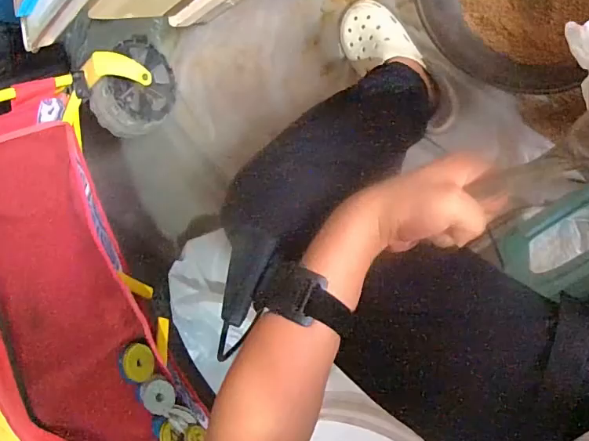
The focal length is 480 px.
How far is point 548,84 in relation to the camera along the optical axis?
624 mm

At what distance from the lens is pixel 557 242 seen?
2.344ft

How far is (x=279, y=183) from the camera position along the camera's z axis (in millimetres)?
387

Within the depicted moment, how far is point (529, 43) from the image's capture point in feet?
2.056

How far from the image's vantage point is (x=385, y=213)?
321 mm

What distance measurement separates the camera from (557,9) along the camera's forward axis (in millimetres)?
591

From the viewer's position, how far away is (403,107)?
0.580m

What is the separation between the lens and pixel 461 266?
422 mm

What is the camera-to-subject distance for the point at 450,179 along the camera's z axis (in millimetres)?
329
